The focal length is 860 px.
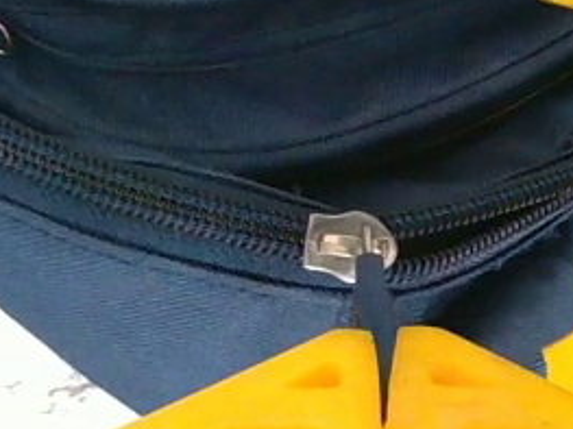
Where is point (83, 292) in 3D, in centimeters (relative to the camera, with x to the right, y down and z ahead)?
(-3.5, 1.3, 15.7)

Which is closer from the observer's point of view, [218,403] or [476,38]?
[218,403]

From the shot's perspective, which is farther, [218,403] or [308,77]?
[308,77]

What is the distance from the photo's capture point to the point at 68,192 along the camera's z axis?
134 mm

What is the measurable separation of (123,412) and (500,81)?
11.1 centimetres

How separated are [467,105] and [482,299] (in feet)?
0.146

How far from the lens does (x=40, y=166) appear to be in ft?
0.437

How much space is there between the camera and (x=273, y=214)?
13.3 cm

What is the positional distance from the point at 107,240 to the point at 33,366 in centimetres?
6.8

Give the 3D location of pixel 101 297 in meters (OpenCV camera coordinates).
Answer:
(-0.032, 0.014, 0.156)

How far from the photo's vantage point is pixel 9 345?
0.195 meters

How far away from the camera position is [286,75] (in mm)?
176

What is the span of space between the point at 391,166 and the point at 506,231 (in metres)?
0.039

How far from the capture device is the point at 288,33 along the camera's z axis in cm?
17.6

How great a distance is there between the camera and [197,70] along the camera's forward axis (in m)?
0.170

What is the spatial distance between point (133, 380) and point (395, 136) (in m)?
0.072

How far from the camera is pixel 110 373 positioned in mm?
180

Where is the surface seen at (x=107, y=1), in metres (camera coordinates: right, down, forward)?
(-0.033, -0.040, 0.158)

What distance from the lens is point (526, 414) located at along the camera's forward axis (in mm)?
73

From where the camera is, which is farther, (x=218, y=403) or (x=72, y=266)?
(x=72, y=266)
